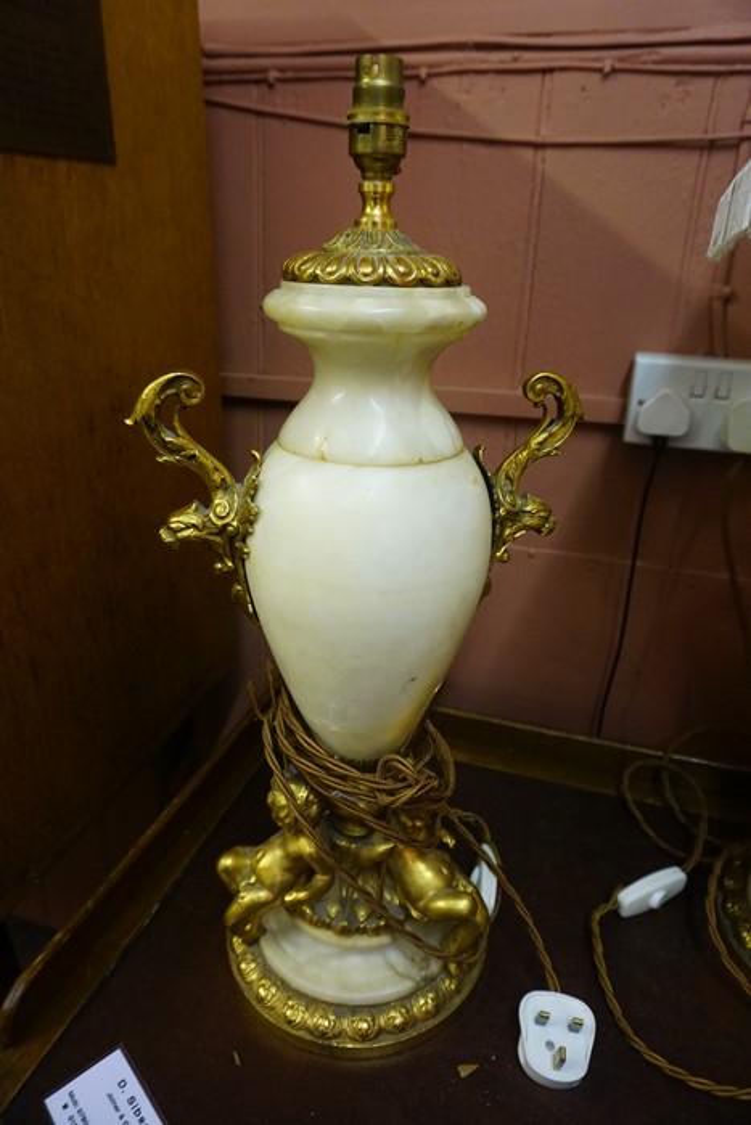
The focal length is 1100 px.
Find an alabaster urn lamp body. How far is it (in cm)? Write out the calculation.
Location: (364, 625)
Opposite edges: (356, 1043), (372, 63)
Apparent size = sqrt((372 - 356)**2 + (1043 - 63)**2) = 980 px
Actual size ~ 50.7 cm
Depth = focal length * actual size / apparent size = 1100 * 50.7 / 980 = 56.9 cm
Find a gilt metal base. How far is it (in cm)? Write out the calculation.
Location: (343, 1016)
Opposite edges: (243, 994), (446, 1016)
Apparent size = sqrt((446 - 243)**2 + (1016 - 994)**2) = 204 px
Actual size ~ 11.7 cm
Depth = focal length * actual size / apparent size = 1100 * 11.7 / 204 = 63.1 cm
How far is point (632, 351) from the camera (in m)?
0.745
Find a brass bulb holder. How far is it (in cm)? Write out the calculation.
Location: (377, 190)
Opposite edges: (370, 285), (381, 55)
Apparent size = sqrt((381 - 370)**2 + (285 - 55)**2) = 230 px
Actual size ~ 11.1 cm
Depth = focal length * actual size / apparent size = 1100 * 11.1 / 230 = 53.1 cm
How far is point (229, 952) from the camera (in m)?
0.672
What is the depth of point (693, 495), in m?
0.774
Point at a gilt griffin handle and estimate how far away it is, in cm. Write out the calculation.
Location: (216, 478)
Opposite edges: (158, 381), (254, 616)
Apparent size = sqrt((254 - 158)**2 + (616 - 381)**2) = 254 px
Actual size ~ 13.0 cm
Depth = focal length * actual size / apparent size = 1100 * 13.0 / 254 = 56.3 cm
